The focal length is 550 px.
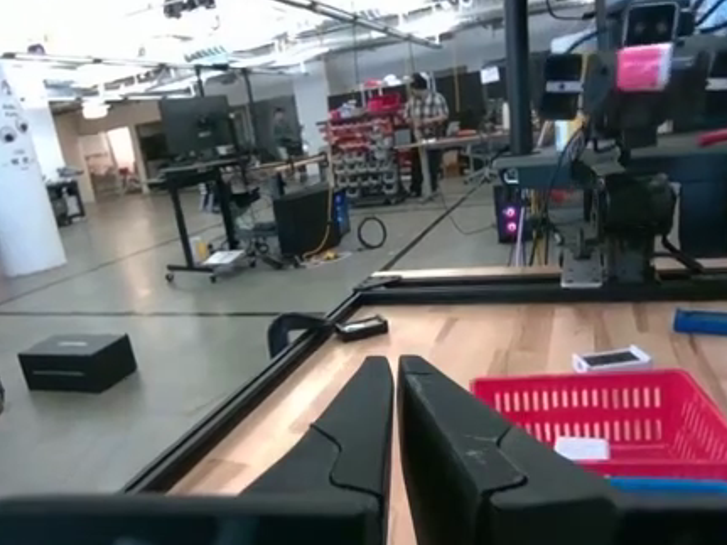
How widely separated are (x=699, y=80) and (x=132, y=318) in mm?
3753

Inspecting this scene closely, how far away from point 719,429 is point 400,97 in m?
5.10

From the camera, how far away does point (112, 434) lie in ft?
7.27

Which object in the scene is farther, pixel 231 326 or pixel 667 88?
pixel 231 326

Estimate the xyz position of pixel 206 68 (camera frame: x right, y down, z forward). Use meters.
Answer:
(-1.480, -1.917, 5.107)

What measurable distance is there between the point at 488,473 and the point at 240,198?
191.44 inches

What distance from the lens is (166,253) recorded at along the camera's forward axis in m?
5.21

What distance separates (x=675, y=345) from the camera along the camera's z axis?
556 mm

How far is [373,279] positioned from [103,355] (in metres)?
2.30

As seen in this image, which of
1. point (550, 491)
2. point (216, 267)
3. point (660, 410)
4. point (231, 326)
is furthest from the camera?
point (216, 267)

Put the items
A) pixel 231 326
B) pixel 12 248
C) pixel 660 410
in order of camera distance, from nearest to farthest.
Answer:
pixel 660 410, pixel 231 326, pixel 12 248

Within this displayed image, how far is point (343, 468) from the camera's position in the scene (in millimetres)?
62

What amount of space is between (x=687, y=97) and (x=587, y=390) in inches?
10.96

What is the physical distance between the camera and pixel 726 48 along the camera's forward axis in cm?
49.2

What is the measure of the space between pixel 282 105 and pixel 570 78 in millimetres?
4873

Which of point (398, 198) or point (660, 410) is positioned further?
point (398, 198)

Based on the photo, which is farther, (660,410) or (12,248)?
(12,248)

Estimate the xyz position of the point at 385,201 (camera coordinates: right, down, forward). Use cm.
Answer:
(21.0, -70.1, 546.4)

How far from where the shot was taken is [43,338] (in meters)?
3.56

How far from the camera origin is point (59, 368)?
2739mm

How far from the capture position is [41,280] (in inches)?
193.35

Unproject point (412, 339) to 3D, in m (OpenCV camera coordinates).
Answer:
(0.058, 0.082, 0.664)

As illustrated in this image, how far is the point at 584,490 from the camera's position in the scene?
0.06 metres
